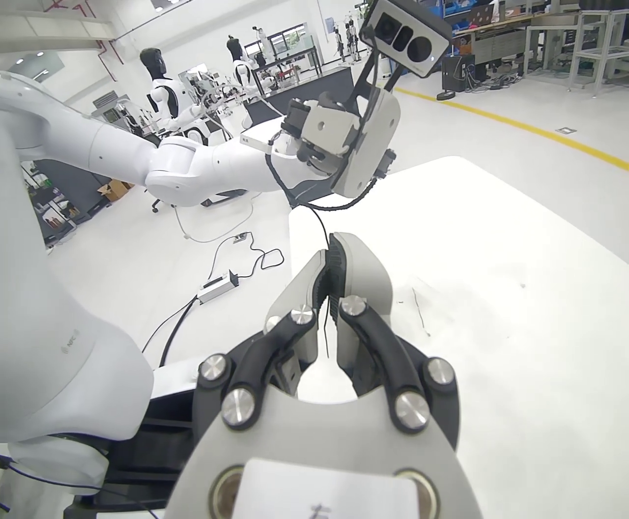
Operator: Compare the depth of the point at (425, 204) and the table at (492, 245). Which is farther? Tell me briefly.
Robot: It would be the point at (425, 204).
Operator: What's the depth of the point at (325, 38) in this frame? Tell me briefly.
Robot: Its depth is about 497.7 centimetres.
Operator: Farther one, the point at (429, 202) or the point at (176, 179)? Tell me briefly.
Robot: The point at (429, 202) is more distant.
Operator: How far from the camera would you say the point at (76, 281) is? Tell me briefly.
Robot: That's 237.1 centimetres.
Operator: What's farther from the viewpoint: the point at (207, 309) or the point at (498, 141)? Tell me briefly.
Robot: The point at (498, 141) is further away.
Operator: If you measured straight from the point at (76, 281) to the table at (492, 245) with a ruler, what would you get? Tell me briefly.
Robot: Around 356.1 centimetres.
